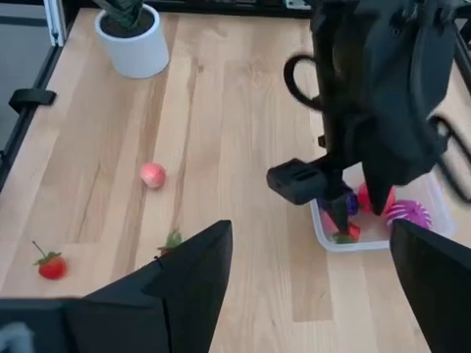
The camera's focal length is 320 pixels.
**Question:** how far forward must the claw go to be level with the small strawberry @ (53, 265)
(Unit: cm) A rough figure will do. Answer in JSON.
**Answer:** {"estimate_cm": 20}

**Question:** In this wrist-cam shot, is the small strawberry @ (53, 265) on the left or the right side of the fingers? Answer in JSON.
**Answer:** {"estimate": "left"}

